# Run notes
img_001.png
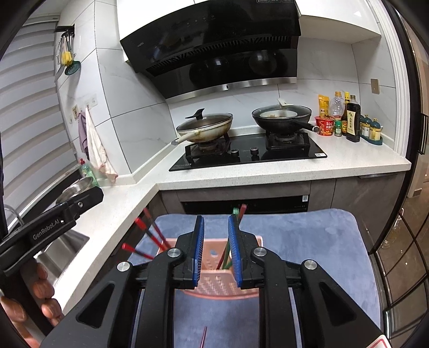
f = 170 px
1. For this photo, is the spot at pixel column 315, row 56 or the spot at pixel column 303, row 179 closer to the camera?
the spot at pixel column 303, row 179
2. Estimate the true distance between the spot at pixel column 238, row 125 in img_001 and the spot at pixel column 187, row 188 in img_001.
approximately 63.6cm
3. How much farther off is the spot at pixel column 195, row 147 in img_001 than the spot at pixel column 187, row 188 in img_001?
approximately 25.4cm
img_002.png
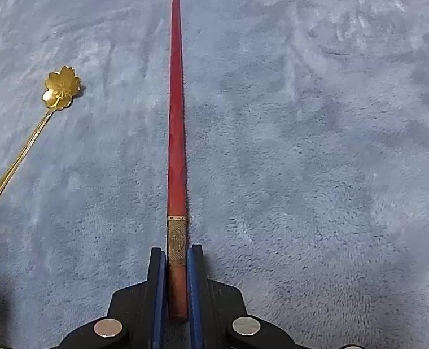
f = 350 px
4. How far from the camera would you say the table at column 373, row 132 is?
approximately 14.3cm
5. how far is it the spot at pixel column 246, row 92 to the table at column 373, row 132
approximately 6.4cm
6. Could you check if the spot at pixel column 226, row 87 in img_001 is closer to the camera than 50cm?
no
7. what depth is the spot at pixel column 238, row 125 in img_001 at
approximately 110.4cm
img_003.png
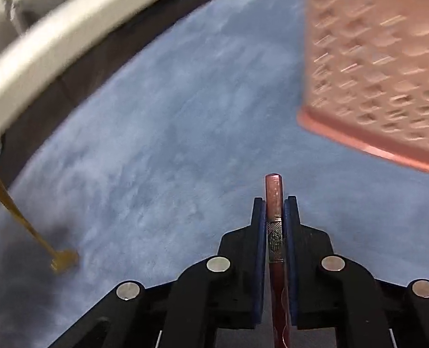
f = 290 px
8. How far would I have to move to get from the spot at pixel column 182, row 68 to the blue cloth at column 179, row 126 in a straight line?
approximately 8.1cm
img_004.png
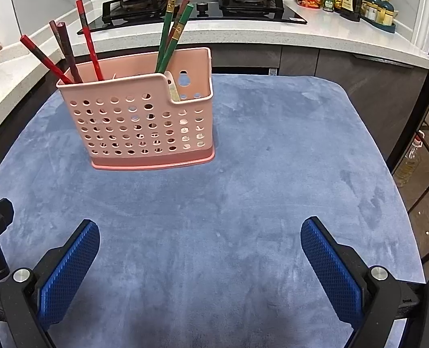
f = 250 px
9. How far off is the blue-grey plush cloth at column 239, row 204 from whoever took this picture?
approximately 30.8cm
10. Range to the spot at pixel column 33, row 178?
approximately 33.1cm
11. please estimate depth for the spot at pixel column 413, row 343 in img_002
approximately 9.6cm
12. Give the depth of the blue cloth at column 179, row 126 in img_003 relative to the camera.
approximately 25.7cm
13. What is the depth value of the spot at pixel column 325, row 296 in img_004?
approximately 22.8cm
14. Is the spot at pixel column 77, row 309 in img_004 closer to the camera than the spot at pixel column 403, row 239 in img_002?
no
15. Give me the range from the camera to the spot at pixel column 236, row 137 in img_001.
approximately 107.3cm
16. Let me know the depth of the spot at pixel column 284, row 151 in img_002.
approximately 14.8cm
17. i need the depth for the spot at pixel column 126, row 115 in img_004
approximately 27.3cm
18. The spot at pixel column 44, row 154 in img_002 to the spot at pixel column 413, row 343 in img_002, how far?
approximately 19.1cm
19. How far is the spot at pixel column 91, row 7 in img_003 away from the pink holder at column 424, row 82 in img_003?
approximately 38.5cm
